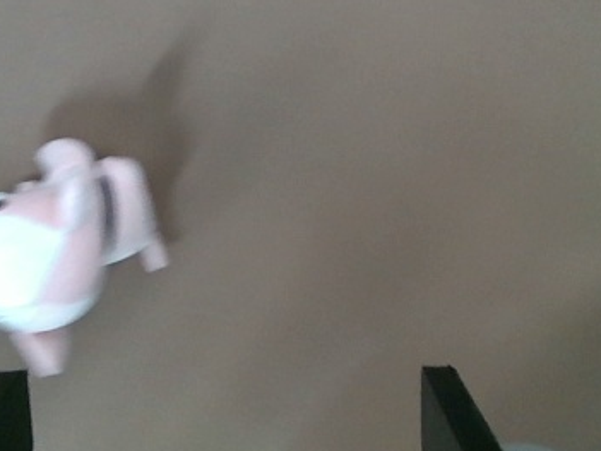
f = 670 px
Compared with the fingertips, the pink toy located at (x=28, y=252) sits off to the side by 151 millimetres to the left.
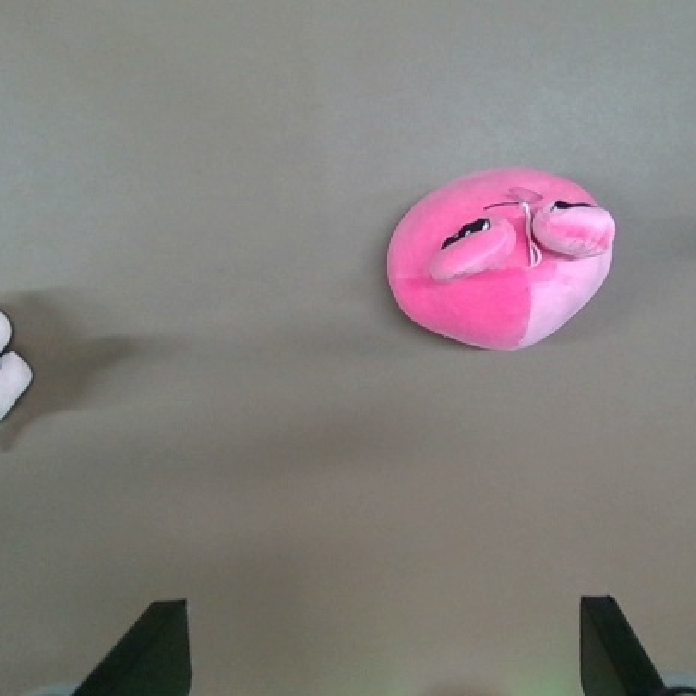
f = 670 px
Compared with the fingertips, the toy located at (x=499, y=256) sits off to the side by 62 millimetres to the right.
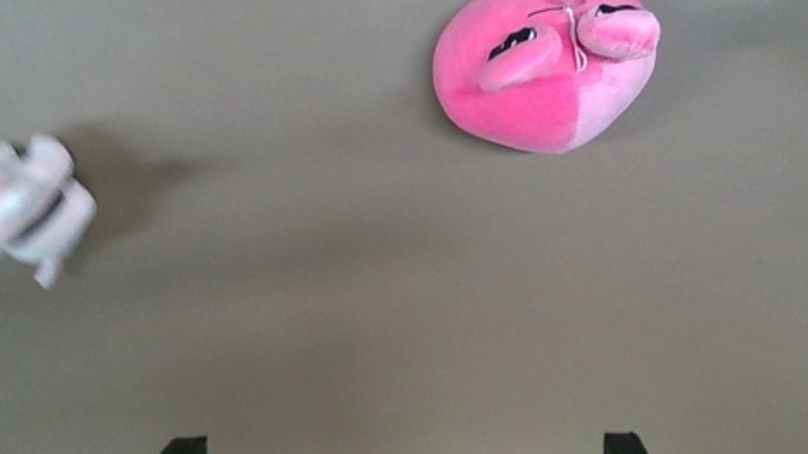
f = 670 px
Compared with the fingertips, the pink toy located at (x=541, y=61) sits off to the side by 76 millimetres to the right.
